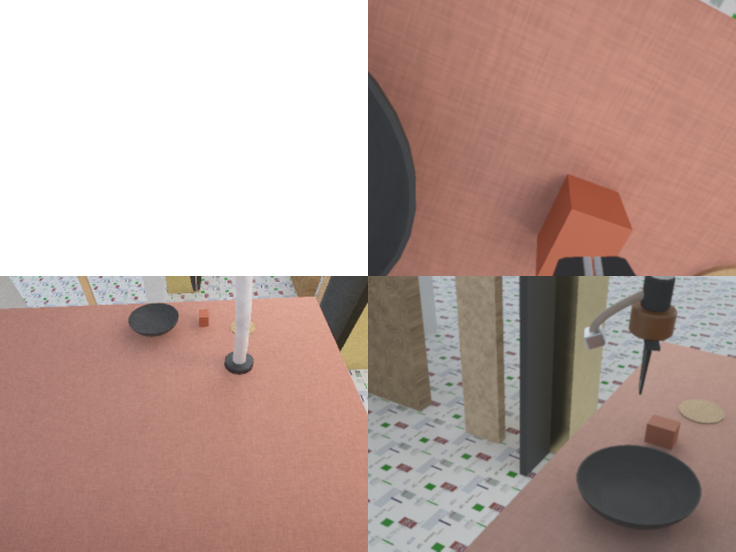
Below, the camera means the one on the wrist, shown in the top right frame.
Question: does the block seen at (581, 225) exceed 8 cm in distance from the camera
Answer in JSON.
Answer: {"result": true}

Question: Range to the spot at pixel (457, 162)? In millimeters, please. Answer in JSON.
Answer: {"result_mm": 209}

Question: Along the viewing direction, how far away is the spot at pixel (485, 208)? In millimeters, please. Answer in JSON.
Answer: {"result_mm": 221}

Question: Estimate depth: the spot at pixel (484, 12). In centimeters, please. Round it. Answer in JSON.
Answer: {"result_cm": 18}

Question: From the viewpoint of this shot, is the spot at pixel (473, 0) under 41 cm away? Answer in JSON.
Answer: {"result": true}

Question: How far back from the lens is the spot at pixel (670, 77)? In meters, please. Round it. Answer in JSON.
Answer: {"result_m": 0.19}

